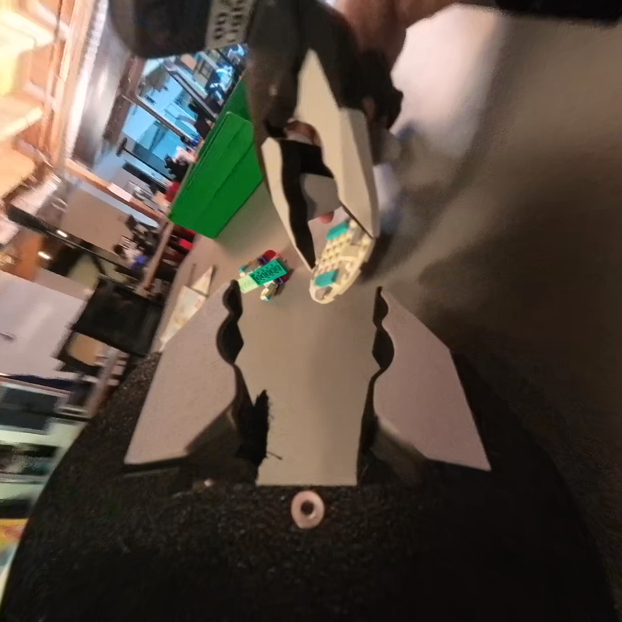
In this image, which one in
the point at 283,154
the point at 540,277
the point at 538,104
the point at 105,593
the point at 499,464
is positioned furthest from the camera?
the point at 283,154

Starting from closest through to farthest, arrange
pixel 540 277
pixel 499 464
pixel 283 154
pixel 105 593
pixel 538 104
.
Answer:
1. pixel 105 593
2. pixel 499 464
3. pixel 540 277
4. pixel 538 104
5. pixel 283 154

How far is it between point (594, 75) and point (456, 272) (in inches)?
4.17

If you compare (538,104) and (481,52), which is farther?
(481,52)

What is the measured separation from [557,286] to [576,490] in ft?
0.223

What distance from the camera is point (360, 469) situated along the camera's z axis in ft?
0.439

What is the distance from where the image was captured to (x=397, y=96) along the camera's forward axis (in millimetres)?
193

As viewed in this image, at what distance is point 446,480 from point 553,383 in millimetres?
67

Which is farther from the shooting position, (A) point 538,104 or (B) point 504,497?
(A) point 538,104

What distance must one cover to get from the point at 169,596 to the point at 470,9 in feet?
1.229

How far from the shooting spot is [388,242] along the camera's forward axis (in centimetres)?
18.8

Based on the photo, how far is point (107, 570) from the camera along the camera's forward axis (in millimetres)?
41

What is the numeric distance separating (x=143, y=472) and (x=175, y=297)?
72.3 centimetres

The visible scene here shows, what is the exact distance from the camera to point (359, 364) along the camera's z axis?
0.535 feet

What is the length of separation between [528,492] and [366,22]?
0.230 metres

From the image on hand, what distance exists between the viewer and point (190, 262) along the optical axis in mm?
732

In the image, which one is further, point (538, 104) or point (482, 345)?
point (538, 104)

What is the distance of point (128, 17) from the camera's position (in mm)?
138

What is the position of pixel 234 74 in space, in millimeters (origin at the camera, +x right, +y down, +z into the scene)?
(-1294, -3925, 4686)

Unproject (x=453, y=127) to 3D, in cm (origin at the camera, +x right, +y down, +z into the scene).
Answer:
(9.3, -12.1, 18.9)

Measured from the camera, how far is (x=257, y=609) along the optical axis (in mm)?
38

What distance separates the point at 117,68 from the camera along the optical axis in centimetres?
484.0

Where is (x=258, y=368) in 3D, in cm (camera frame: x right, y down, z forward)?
(-4.8, 5.2, 24.7)
